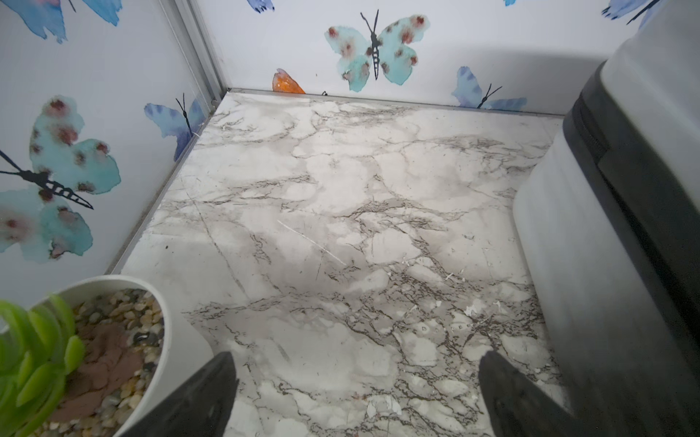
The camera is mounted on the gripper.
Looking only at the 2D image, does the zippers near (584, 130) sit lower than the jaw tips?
No.

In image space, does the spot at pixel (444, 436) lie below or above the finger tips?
In the shot, the spot at pixel (444, 436) is below the finger tips.

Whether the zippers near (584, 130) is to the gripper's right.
Yes

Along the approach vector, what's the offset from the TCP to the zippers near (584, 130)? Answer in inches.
About 5 in along the axis.

